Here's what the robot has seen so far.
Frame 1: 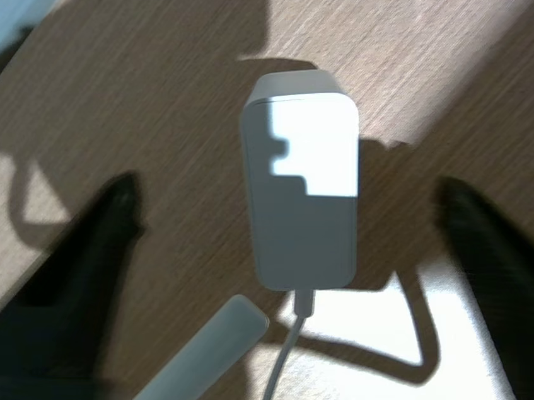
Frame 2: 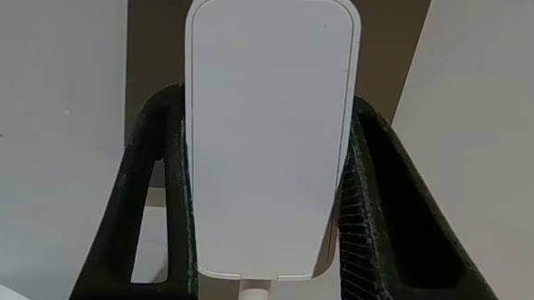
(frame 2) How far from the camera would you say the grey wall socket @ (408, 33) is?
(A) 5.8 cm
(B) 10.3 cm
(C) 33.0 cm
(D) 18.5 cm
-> D
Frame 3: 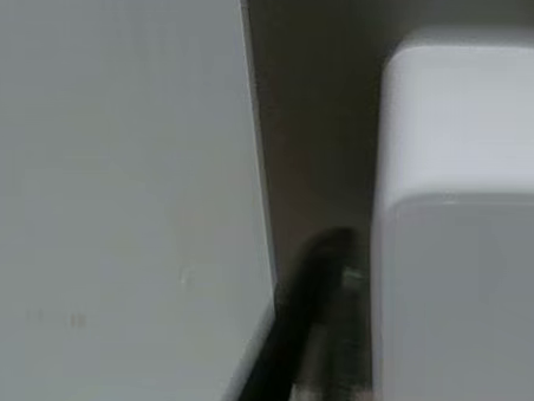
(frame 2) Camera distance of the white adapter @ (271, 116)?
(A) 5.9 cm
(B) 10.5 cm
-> B
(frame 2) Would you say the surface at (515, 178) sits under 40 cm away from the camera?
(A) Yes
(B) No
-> A
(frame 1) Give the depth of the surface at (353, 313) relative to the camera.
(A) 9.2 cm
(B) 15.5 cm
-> B
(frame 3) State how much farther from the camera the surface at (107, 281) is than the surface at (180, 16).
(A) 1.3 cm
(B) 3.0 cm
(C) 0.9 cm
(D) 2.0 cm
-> B
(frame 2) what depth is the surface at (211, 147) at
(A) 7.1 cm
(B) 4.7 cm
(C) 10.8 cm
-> C
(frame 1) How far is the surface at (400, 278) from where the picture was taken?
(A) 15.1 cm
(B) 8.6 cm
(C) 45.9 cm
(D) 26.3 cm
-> A
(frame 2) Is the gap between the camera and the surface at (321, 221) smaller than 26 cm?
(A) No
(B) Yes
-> B
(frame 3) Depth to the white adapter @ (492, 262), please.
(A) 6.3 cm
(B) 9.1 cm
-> B
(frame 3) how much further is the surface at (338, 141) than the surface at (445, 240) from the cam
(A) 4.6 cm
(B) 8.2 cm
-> A
